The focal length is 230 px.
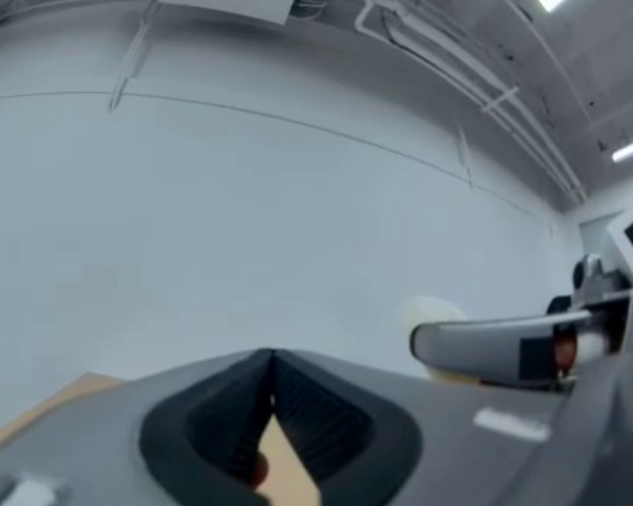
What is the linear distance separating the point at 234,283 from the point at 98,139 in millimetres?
932

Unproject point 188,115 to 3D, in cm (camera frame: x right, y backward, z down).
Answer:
(-58.9, -88.7, -67.7)

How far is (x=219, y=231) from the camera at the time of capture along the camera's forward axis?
2.889 feet

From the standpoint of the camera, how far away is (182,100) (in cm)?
88.3

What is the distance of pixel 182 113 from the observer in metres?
0.875

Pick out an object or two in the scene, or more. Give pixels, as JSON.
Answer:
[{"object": "cup", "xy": [433, 312]}]

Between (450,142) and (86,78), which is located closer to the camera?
(86,78)

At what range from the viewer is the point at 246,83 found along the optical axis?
1.060 meters

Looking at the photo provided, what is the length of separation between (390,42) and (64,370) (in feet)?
7.804

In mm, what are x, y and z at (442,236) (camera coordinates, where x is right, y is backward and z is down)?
(829, -1494, -101)

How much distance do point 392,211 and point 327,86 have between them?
89.7 centimetres

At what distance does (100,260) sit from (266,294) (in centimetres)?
69.6

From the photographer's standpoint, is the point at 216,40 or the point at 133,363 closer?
the point at 133,363

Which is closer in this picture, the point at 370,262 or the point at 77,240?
the point at 77,240

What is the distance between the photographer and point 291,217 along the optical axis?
1035mm

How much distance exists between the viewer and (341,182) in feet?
3.928

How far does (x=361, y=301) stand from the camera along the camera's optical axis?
3.692ft

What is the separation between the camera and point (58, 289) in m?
0.538
